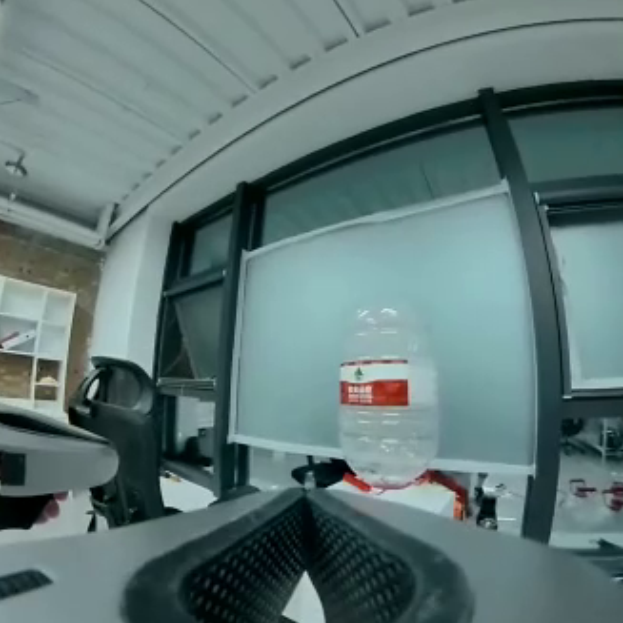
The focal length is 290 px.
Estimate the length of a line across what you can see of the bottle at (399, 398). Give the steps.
Physical span ≈ 21.7 cm
Endpoints: (340, 398), (437, 398)
Apparent span = 437 - 340 = 97 px
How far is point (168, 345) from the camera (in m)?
2.146
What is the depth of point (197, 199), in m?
2.035
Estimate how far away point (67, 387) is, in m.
2.276
